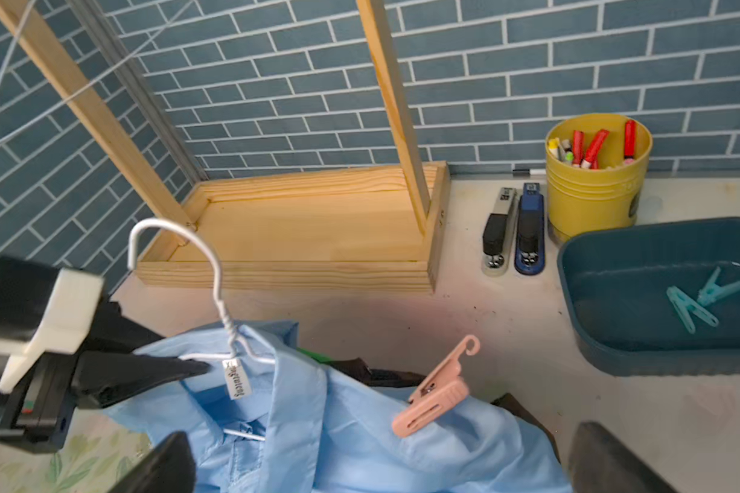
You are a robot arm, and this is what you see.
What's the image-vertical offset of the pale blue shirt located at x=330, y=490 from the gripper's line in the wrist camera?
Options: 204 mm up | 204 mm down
204 mm down
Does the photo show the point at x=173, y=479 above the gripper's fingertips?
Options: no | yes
no
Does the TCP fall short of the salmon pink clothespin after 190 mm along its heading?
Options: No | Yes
No
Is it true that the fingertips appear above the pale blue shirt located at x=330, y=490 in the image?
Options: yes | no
yes
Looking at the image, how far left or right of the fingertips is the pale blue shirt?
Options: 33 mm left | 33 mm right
33 mm left
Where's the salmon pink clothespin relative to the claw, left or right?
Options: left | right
right
